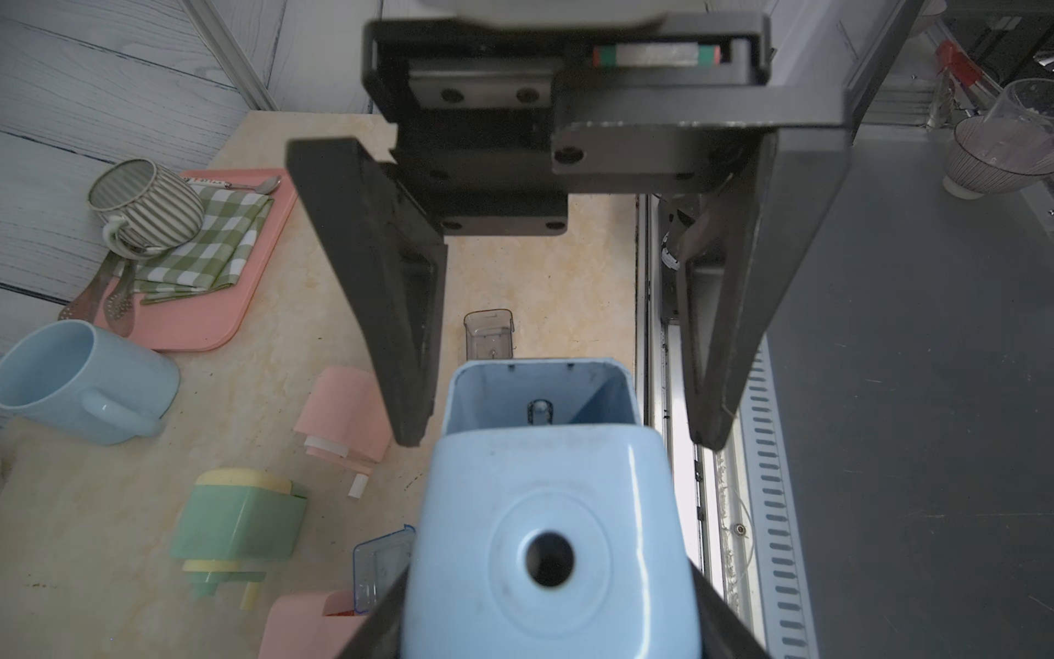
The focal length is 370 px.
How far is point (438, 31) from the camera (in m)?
0.085
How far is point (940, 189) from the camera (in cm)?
51.1
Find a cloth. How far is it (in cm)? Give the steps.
Location: (199, 268)
Endpoints: (170, 299), (243, 191)
Size in pixels = sqrt((243 - 170)**2 + (299 - 191)**2) = 130 px
Actual size ~ 16.8 cm
Distance = focal length * actual size / size in pixels = 370 * 16.8 / 130 = 47.8 cm
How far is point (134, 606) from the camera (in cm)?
31.8
